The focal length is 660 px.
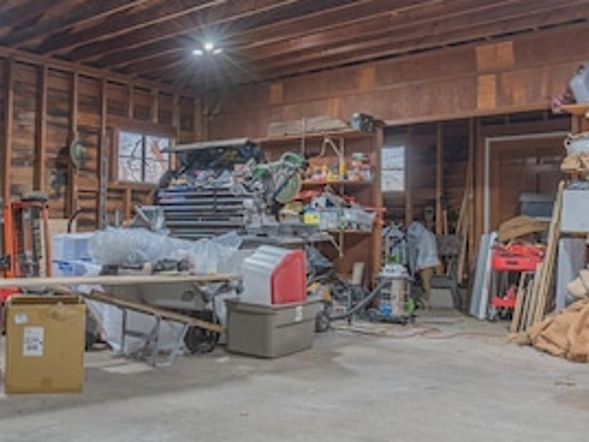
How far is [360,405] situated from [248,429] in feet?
2.73

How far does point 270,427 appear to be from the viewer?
324 centimetres

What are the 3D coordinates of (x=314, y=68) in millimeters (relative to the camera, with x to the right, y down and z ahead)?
(203, -1985, 8771)

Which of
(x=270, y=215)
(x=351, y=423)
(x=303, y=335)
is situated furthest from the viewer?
(x=270, y=215)

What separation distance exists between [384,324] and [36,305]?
4.55 meters

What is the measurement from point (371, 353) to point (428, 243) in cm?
396

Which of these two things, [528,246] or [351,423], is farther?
[528,246]

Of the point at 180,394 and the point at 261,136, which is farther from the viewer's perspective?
the point at 261,136

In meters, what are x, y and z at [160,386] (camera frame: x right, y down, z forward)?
(-0.83, 1.02, 3.97)

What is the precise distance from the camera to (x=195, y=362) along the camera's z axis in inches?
189

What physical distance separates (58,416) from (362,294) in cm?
500

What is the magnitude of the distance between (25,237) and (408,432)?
4496 millimetres

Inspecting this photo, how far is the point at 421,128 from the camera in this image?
10.2 meters

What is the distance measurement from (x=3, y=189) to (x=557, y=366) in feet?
18.4

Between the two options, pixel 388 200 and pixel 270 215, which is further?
pixel 388 200

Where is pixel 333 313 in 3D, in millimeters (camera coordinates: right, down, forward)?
(377, 1011, 7419)

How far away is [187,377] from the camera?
4276 millimetres

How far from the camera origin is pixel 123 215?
840cm

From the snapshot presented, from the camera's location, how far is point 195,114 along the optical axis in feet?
31.4

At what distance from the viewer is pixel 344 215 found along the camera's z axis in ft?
25.7

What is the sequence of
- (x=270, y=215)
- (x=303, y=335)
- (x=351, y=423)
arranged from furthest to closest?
(x=270, y=215) > (x=303, y=335) > (x=351, y=423)

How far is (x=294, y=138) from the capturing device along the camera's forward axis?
28.4ft

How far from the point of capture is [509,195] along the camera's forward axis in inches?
377
